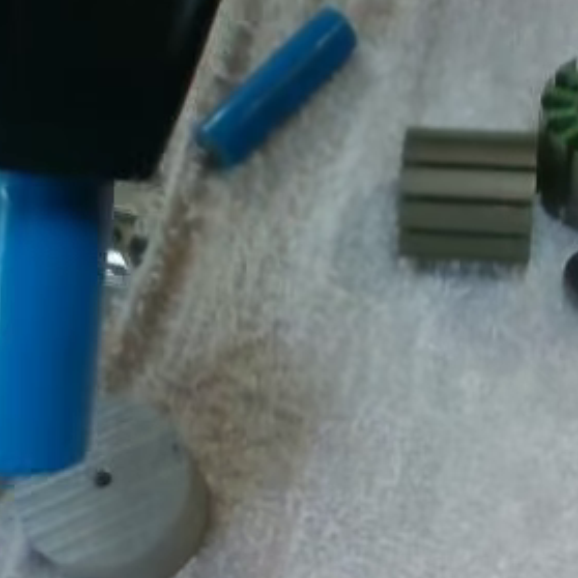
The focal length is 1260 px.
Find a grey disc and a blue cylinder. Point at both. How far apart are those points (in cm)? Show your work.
Grey disc: at (119, 521), depth ≈ 34.0 cm
Blue cylinder: at (303, 65), depth ≈ 42.6 cm
Offset across the image ≈ 14.5 cm
Depth offset = 42.6 - 34.0 = 8.6 cm
Total distance = √(offset across the image² + depth offset²) = √(14.5² + 8.6²) = 16.9 cm
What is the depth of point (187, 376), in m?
0.389
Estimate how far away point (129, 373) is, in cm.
39.1
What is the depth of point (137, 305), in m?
0.401
